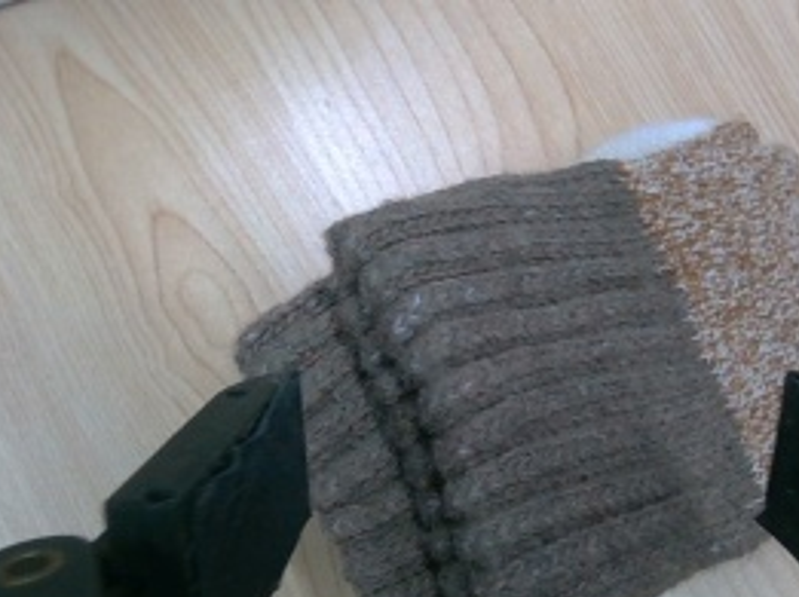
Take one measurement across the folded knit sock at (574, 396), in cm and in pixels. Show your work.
Physical size ≈ 8.4 cm
Edges: (480, 178), (658, 591)
Size in the image = sqrt((658 - 480)^2 + (591 - 178)^2) = 450 px
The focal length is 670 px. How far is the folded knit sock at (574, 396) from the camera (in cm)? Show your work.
Distance = focal length * physical size / size in the image = 670 * 8.4 / 450 = 12.5 cm
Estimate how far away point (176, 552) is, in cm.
6.4
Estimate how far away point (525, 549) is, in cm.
10.7
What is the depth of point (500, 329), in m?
0.12
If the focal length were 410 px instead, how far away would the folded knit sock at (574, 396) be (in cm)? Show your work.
Distance = focal length * physical size / size in the image = 410 * 8.4 / 450 = 7.7 cm
